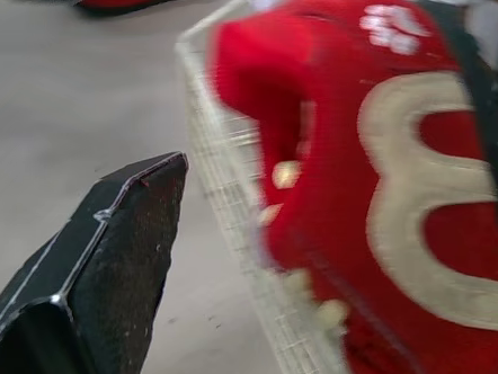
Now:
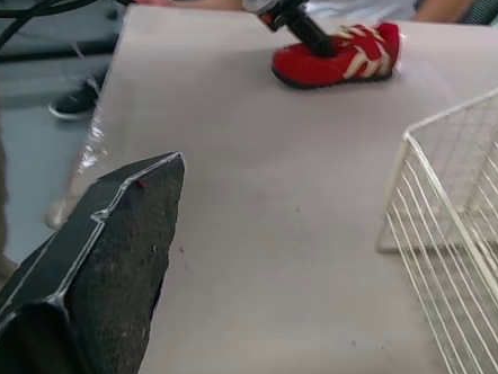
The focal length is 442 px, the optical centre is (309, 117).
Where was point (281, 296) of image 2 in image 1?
hidden
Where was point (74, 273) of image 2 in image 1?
on the gripper
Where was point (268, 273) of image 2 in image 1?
hidden
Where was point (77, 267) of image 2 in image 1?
on the gripper
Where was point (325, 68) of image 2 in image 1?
out of view
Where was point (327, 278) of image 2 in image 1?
hidden
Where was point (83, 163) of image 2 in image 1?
out of view
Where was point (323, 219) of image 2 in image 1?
hidden
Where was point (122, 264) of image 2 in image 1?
on the gripper
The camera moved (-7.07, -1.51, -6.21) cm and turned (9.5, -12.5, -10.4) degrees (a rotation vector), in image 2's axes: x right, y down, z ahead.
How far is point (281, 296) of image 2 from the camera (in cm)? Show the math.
Same point in image 1: hidden, so can't triangulate
Estimated depth ≈ 28.0 cm
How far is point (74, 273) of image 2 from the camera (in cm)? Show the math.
Same point in image 1: it moves with the camera, so can't triangulate
Estimated depth ≈ 5.8 cm
